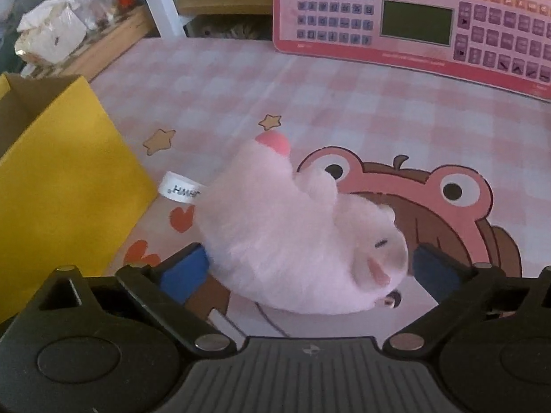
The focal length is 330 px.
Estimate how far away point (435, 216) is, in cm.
20.4
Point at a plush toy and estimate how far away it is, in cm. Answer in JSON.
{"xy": [287, 243], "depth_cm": 13.7}
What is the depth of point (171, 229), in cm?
22.6
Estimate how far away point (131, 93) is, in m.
0.364
